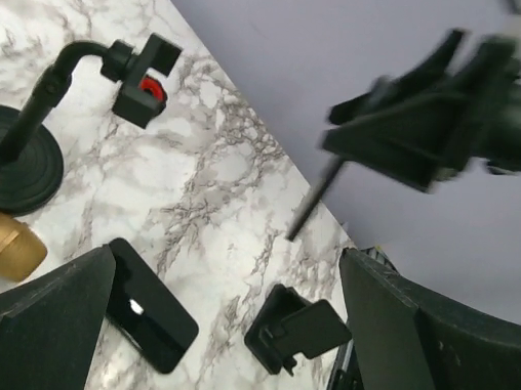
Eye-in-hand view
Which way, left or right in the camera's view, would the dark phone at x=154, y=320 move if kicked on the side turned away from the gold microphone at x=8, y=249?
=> Left
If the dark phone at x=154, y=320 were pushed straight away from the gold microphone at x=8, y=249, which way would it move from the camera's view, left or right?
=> Right
